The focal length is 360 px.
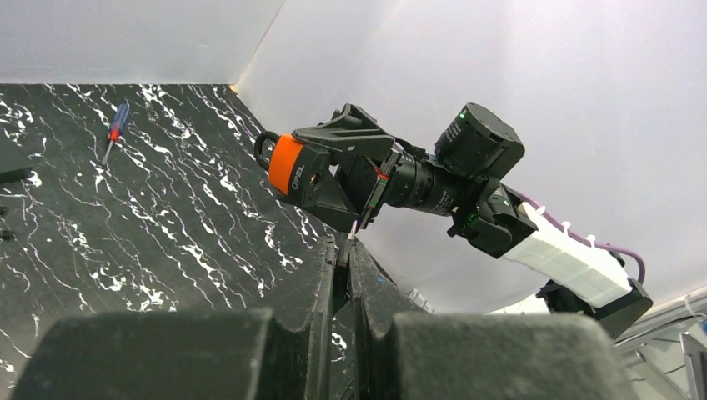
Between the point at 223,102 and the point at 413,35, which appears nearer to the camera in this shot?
the point at 413,35

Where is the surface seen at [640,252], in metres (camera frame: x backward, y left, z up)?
(-0.683, -0.564, -0.093)

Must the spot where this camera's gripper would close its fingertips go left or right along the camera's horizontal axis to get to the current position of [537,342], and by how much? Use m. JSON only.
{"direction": "right", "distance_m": 0.020}

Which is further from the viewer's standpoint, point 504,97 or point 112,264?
point 504,97

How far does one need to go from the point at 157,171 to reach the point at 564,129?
766mm

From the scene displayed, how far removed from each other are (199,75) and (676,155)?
100.0 cm

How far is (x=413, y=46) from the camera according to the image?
768 mm

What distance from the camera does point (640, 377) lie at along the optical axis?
2.397 feet

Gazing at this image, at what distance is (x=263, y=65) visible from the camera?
95.2cm

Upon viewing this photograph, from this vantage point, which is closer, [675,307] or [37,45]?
[37,45]

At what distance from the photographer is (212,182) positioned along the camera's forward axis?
0.722 m

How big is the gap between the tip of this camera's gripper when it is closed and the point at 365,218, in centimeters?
18.1

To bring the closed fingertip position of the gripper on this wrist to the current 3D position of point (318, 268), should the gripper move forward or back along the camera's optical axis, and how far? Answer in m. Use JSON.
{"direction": "back", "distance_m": 0.043}

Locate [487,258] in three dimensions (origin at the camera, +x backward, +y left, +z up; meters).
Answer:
(-0.821, -0.321, -0.126)

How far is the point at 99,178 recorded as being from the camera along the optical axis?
0.571m

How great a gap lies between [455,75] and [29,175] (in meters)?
0.753

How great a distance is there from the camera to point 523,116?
0.710 m

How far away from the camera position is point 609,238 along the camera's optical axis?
701 mm

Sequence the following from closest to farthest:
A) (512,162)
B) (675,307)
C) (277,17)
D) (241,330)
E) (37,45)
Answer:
(241,330)
(512,162)
(37,45)
(675,307)
(277,17)

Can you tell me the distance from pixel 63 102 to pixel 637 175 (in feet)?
3.380

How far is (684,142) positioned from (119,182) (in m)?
0.957

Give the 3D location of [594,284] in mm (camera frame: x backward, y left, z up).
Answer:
(-440, -305, -100)

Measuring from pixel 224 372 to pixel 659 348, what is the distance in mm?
958

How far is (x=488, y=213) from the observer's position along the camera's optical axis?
0.372 metres

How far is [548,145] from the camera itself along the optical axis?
0.705 meters

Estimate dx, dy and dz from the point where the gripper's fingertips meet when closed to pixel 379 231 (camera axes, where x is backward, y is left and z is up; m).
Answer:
(-0.767, -0.085, -0.053)

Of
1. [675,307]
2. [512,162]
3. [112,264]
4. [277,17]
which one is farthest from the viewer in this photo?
[277,17]
